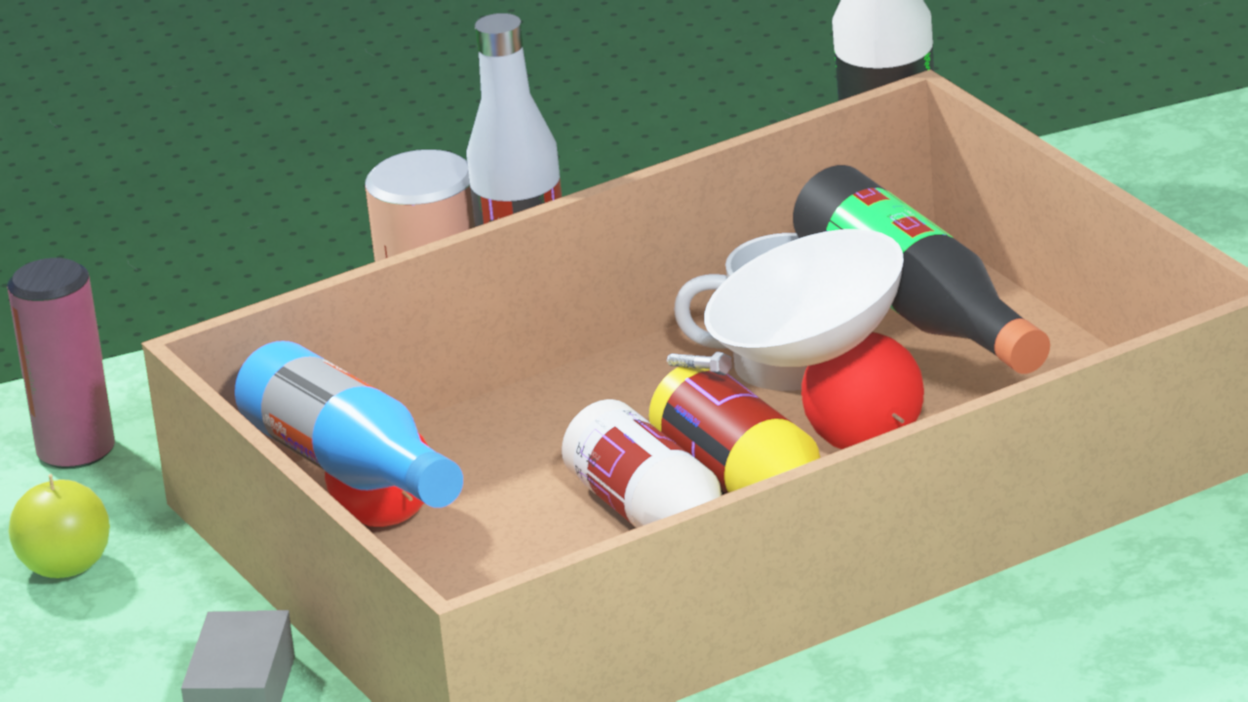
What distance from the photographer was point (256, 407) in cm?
300.9

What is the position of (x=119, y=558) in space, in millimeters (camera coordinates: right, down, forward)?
(-321, 132, 3046)

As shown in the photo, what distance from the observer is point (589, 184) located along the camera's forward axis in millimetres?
5363

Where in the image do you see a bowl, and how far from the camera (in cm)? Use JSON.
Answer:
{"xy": [807, 297], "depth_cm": 307.0}

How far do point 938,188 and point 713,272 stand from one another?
0.18 meters

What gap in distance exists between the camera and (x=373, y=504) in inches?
118.50

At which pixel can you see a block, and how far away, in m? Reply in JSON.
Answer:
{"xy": [241, 657], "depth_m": 2.870}

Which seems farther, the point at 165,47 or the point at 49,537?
the point at 165,47

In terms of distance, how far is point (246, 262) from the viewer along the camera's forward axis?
5.27 m

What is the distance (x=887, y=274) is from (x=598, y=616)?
14.32 inches

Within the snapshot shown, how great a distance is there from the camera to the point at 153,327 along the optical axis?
5.16 m

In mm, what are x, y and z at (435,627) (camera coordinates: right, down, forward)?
(-108, 158, 2743)

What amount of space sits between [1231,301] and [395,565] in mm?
564

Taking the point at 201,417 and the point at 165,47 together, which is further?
the point at 165,47

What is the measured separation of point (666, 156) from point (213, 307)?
567mm

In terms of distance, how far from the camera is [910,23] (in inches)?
128.67

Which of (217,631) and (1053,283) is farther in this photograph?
(1053,283)

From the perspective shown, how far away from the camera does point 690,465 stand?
2.97 m

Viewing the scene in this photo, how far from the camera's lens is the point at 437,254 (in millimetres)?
3117
